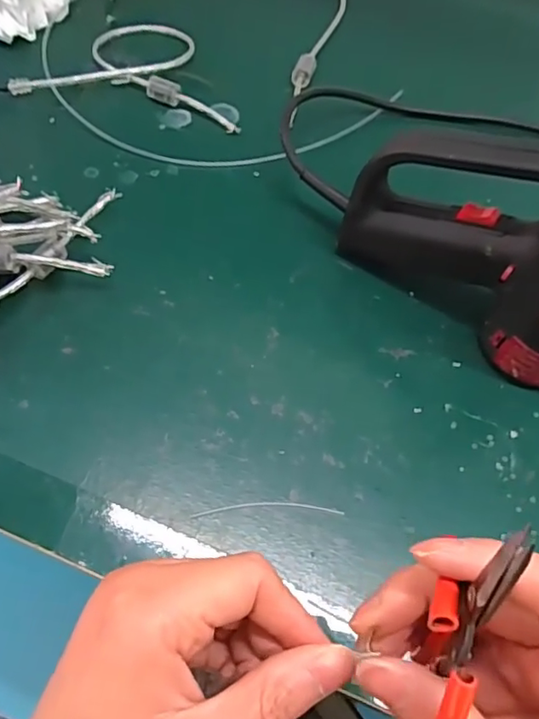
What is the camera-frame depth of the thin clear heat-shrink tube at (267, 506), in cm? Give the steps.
Edges: (192, 514), (343, 511)
Actual span across the line of sight ≈ 8.6 cm
Span in the image = √((343 − 192)² + (514 − 511)²) = 151 px
Focal length ≈ 550 px
Depth = focal length × actual span / span in the image = 550 × 8.6 / 151 = 31.3 cm
